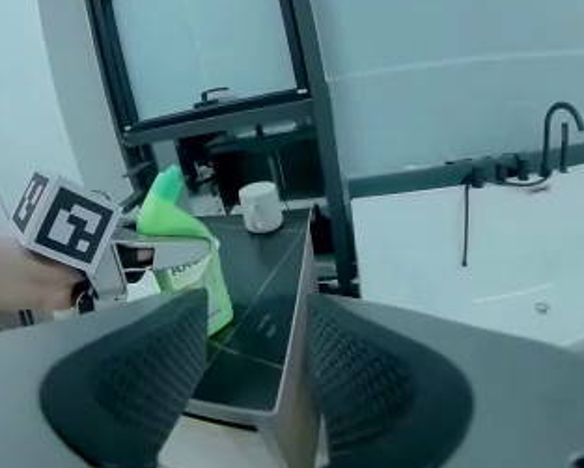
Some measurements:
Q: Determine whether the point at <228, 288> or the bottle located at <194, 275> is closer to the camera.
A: The bottle located at <194, 275>
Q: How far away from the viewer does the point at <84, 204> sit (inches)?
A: 8 inches
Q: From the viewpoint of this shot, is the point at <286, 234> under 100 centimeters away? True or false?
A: True
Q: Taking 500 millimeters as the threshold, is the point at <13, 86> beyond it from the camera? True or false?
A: True
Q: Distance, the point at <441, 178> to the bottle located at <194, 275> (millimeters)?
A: 1089 millimeters
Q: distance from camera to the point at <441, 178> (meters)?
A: 1.10 meters
